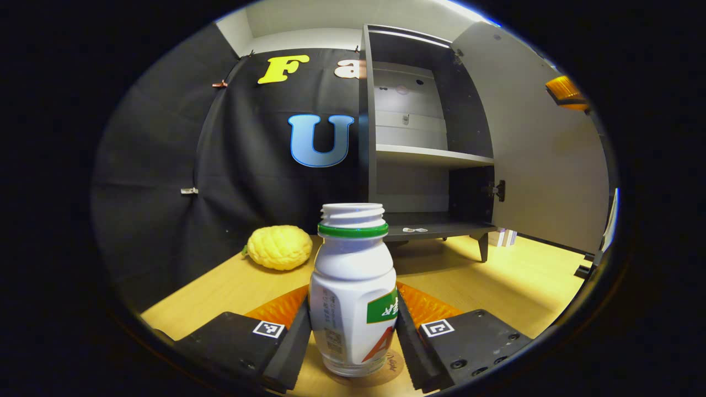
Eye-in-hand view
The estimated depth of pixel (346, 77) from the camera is 74.6cm.
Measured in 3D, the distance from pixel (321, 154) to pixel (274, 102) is 41.1cm.
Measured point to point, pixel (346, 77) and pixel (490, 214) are 97.7cm apart.
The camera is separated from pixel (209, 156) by 65.9cm.
